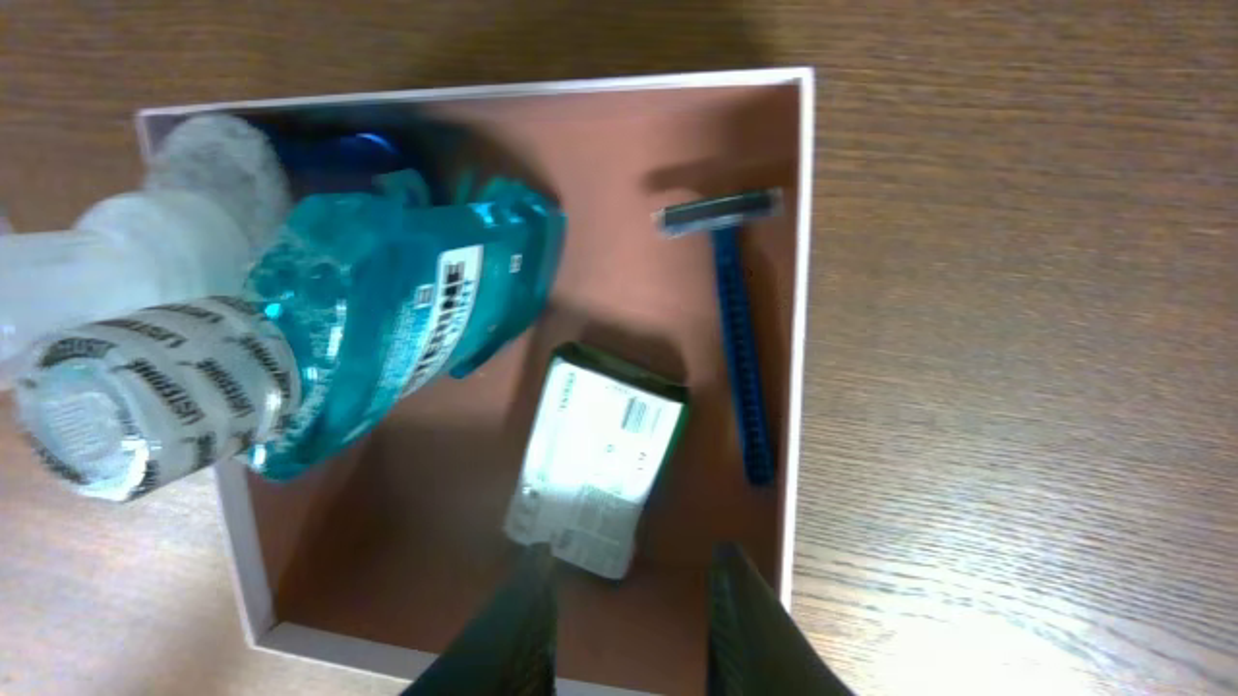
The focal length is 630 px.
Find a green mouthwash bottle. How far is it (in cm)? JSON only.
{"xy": [397, 287], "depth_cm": 14.6}
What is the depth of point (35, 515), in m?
0.390
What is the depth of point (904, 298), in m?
0.232
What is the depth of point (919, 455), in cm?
24.5
